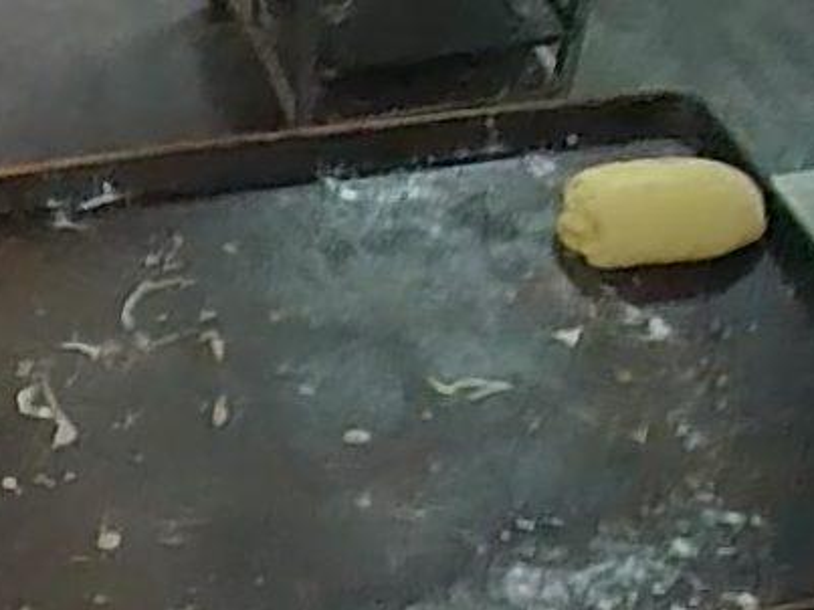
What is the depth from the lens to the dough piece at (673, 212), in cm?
79.4
